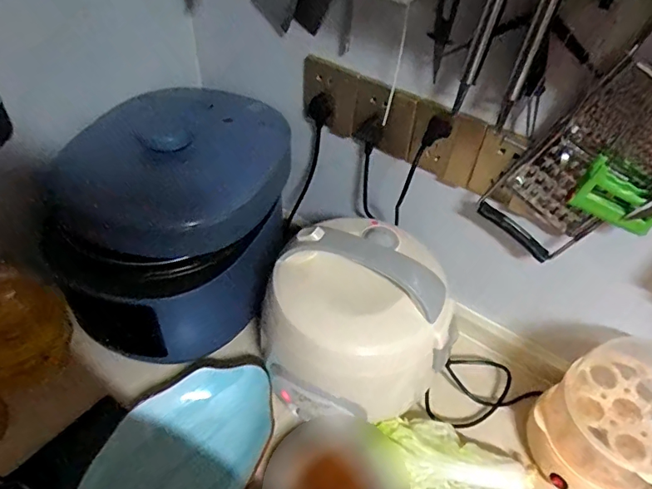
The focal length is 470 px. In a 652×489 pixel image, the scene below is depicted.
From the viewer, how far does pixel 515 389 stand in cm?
66.5

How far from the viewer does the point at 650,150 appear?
0.440 meters

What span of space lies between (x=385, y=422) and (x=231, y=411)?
200 mm

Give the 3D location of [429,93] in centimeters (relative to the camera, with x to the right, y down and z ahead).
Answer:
(12.1, -17.6, 55.1)

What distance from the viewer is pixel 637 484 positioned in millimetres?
531

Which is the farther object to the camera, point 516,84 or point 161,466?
point 161,466

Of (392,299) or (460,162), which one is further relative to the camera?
(460,162)

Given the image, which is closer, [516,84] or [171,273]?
[516,84]

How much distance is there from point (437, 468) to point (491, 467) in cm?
6.4

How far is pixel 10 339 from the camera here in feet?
1.971

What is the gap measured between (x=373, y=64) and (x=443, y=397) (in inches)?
17.87

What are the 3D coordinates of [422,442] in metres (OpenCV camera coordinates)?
(0.118, 0.240, 0.574)

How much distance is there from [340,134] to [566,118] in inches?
11.57

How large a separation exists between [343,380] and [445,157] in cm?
29.4

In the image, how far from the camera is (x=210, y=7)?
2.302 feet

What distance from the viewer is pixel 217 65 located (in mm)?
816

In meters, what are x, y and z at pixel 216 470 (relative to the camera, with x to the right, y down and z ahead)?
(-0.131, 0.271, 0.568)

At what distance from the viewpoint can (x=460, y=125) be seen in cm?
55.3

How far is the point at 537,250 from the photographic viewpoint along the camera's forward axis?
1.840 ft

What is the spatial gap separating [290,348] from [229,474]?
17.9 cm

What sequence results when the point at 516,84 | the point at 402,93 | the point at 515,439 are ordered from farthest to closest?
the point at 515,439, the point at 402,93, the point at 516,84

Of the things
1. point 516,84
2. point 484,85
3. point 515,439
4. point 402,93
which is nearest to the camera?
point 516,84

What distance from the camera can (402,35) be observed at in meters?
0.509
